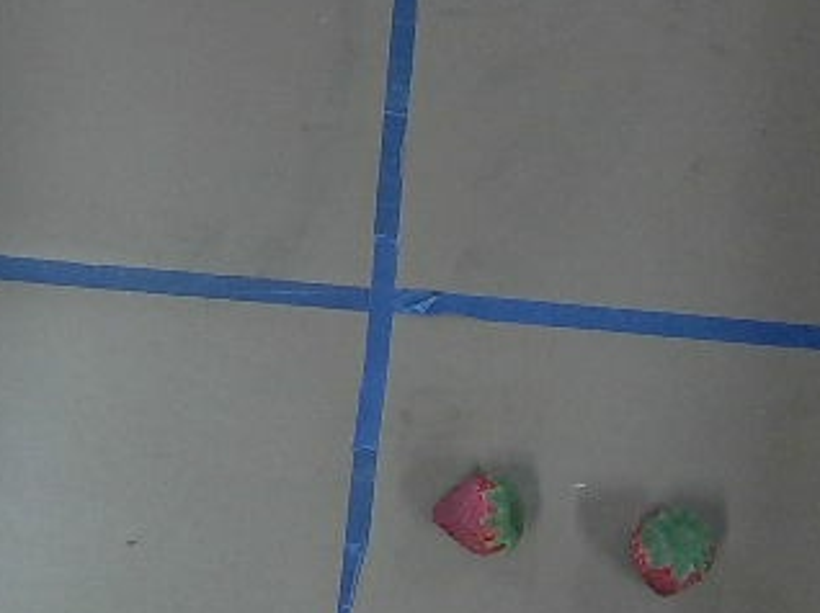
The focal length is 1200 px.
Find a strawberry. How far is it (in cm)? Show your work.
Location: (480, 513)
Endpoints: (456, 487), (515, 545)
Size in the image = √((515 − 456)² + (545 − 487)²) = 83 px
Actual size ≈ 3.2 cm
Depth = focal length × actual size ÷ size in the image = 1200 × 3.2 ÷ 83 = 46.3 cm
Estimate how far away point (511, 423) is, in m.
0.492
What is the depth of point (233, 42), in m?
0.482
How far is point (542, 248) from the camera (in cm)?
48.8
